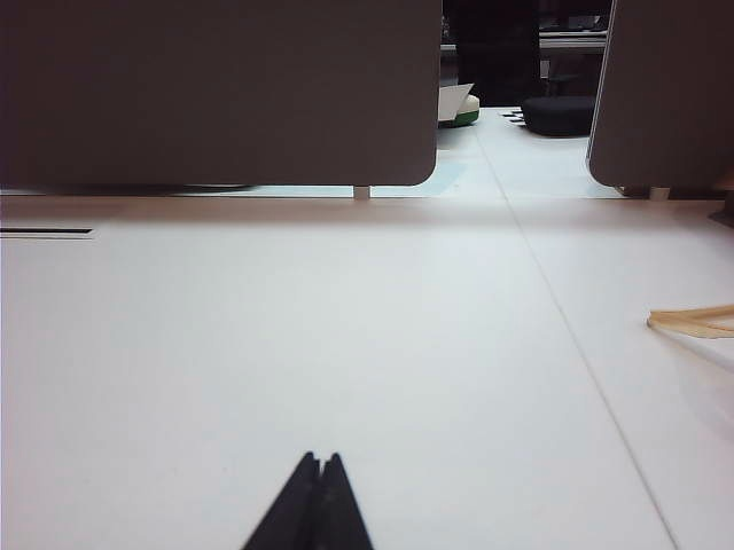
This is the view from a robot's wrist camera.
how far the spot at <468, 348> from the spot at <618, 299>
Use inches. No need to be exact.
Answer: Roughly 7 inches
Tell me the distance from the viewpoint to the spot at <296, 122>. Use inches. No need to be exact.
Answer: Roughly 27 inches
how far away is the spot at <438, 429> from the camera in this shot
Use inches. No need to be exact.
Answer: Roughly 13 inches
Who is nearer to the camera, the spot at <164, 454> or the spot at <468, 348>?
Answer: The spot at <164, 454>
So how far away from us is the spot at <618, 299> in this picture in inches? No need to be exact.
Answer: Roughly 19 inches
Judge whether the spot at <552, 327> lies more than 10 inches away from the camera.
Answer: Yes
